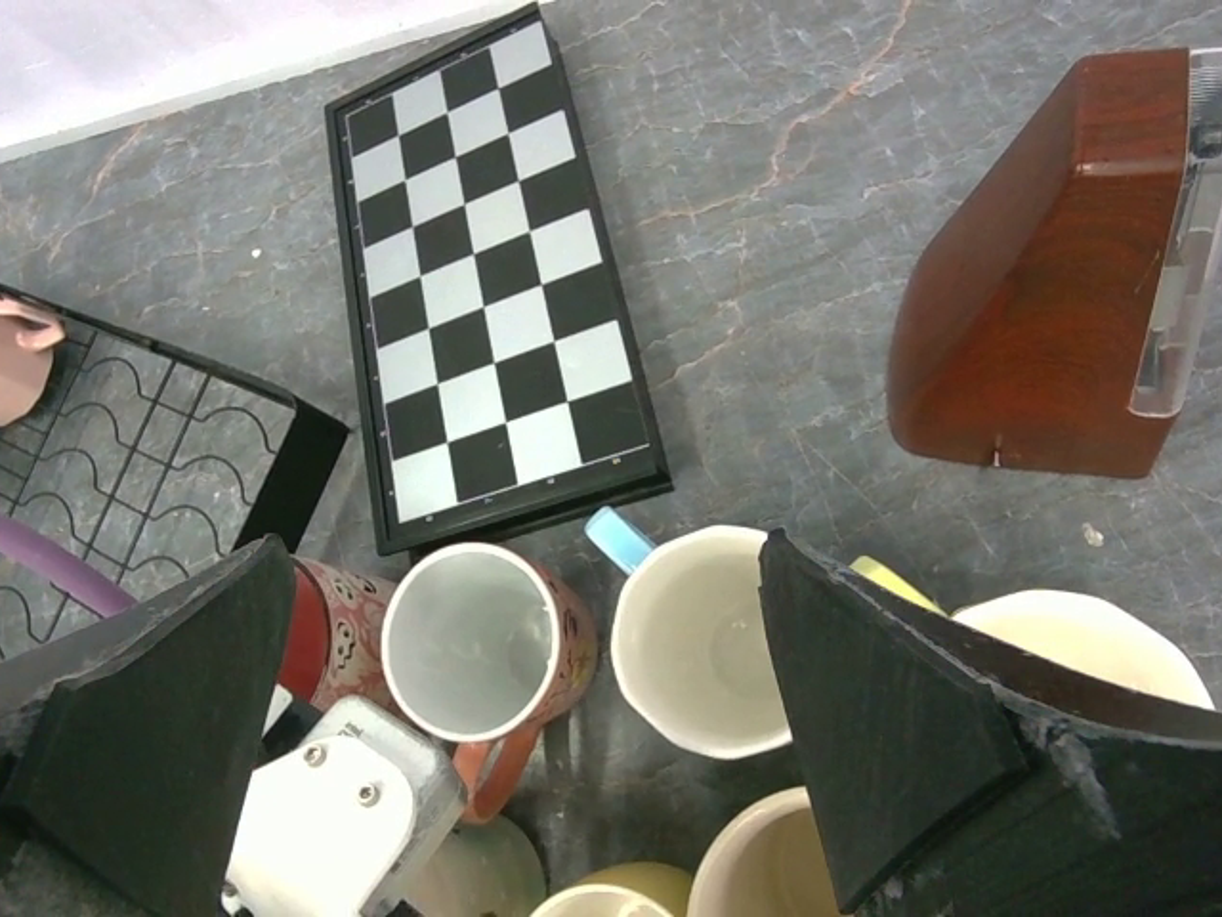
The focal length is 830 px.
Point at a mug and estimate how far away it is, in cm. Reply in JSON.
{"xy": [695, 679], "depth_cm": 31.9}
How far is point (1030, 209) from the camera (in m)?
0.239
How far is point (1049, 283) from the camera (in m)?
0.250
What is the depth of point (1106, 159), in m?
0.210
